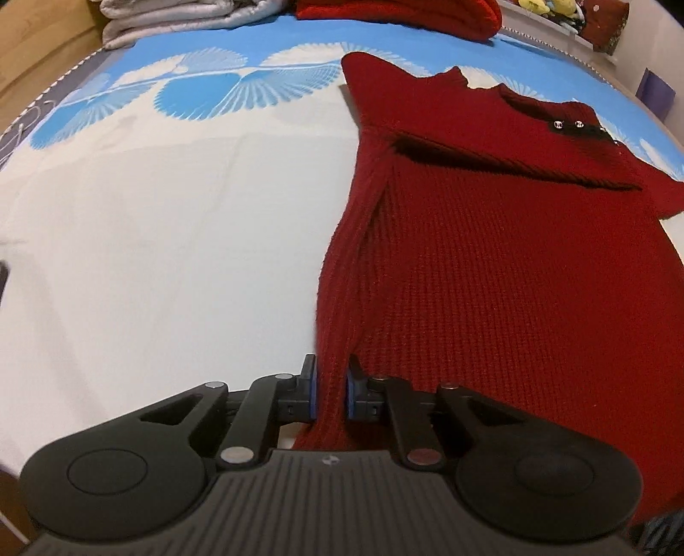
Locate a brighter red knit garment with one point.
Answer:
(397, 13)

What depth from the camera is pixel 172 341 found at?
0.176 metres

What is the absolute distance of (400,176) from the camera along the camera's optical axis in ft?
0.767

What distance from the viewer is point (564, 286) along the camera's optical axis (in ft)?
0.578

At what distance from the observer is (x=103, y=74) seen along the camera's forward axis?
0.441 metres

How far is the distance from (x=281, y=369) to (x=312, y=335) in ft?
0.089

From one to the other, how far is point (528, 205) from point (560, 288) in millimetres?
84

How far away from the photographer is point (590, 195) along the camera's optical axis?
0.239 meters

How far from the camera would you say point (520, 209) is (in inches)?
8.69

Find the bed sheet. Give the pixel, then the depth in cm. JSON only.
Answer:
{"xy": [149, 256], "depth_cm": 20.7}

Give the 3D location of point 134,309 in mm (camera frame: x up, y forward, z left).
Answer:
(-17, 184, 135)

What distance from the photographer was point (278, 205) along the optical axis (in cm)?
23.7

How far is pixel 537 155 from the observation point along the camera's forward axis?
262mm

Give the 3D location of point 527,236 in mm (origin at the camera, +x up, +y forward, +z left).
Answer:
(36, 205, -145)

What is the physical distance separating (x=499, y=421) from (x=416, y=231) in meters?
0.150

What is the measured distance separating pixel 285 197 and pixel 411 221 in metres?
0.100

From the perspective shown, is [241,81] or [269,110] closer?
[269,110]

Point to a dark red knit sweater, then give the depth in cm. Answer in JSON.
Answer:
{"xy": [491, 256], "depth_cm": 19.3}

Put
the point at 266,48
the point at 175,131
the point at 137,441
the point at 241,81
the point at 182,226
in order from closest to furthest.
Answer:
the point at 137,441 < the point at 182,226 < the point at 175,131 < the point at 241,81 < the point at 266,48
